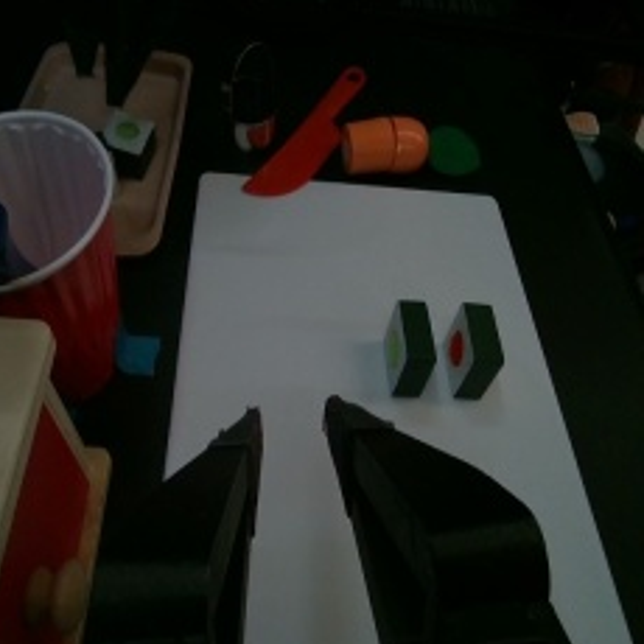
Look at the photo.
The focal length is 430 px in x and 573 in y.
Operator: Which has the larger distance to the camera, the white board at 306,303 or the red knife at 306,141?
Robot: red knife
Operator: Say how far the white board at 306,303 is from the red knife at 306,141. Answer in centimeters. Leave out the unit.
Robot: 13.6
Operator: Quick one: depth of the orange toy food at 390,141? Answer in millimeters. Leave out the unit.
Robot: 347
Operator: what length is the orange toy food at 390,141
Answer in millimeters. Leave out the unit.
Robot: 74
